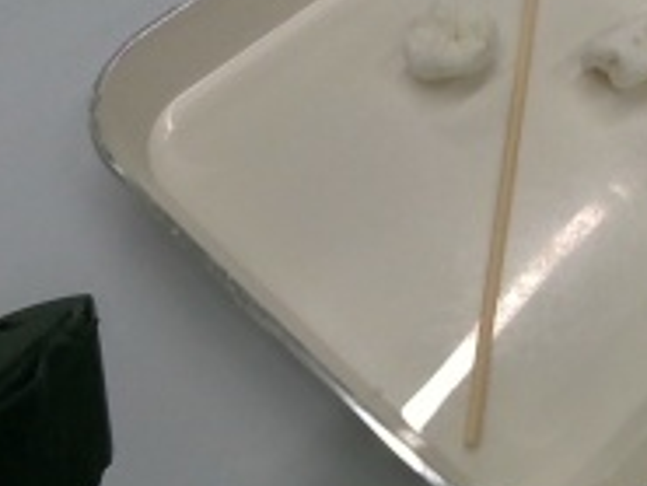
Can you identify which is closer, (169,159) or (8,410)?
(8,410)

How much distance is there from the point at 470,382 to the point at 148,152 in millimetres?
93

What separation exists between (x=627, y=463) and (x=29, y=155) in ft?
0.500

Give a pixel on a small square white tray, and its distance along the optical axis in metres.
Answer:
[208,47], 0.193 metres

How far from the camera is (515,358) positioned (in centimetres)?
15.1

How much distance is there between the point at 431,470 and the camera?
4.98 inches

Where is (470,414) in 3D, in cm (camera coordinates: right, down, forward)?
(2.9, 3.4, 14.6)

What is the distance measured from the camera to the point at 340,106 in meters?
0.189

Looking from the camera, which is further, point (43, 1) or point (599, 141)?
point (43, 1)

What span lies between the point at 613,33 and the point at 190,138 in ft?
0.344

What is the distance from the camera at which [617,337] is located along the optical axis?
0.152 metres

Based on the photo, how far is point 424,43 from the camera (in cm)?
18.2

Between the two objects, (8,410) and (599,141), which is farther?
(599,141)

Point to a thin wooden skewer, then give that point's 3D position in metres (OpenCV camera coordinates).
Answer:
[505,190], at (0.042, -0.012, 0.172)

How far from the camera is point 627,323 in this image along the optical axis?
154 millimetres

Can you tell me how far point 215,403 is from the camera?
153 mm

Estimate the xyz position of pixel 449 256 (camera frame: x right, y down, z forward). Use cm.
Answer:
(2.8, 0.3, 16.5)

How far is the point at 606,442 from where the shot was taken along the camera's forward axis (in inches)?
5.55

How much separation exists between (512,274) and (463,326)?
1.7cm
